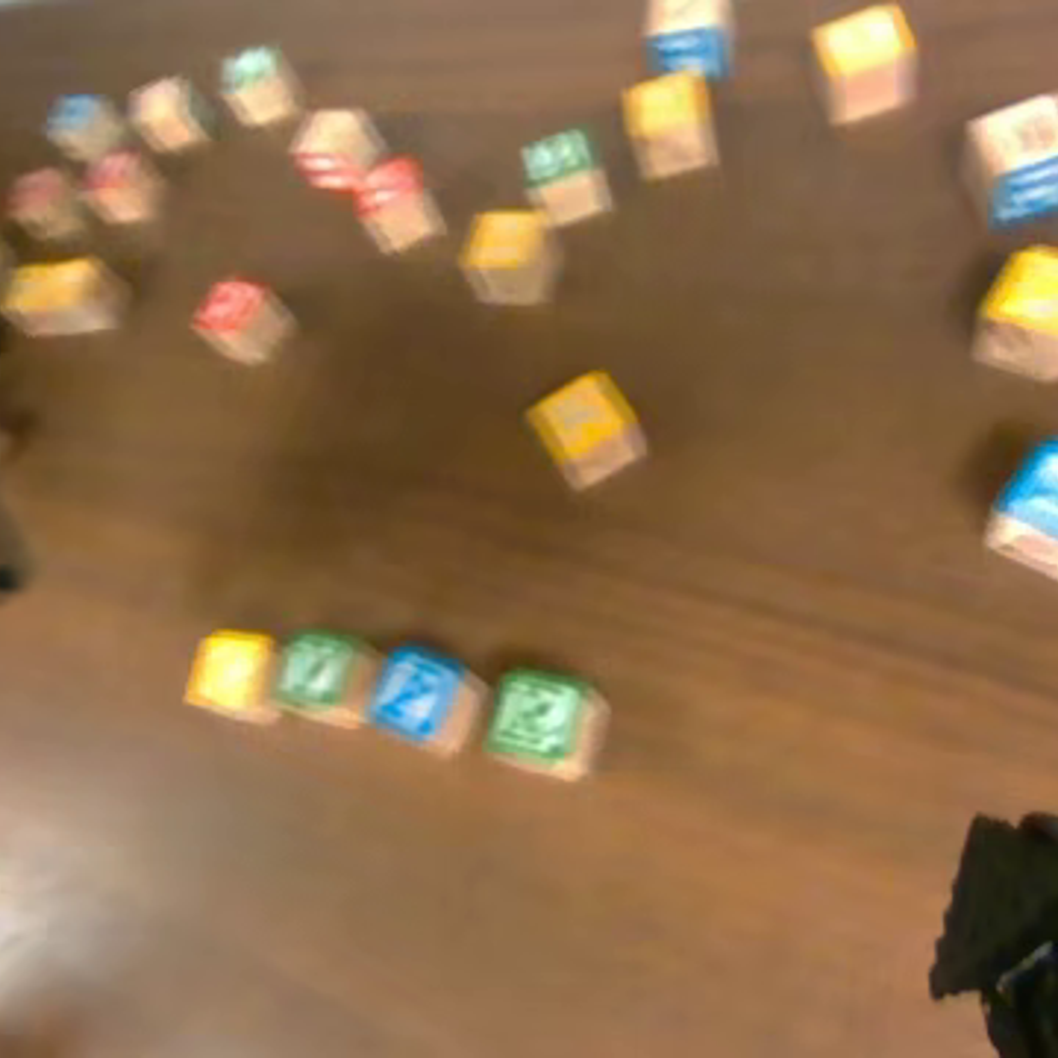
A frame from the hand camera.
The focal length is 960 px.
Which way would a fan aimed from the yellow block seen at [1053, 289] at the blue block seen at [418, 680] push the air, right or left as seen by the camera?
left

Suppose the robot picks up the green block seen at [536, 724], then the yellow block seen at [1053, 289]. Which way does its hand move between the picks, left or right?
right

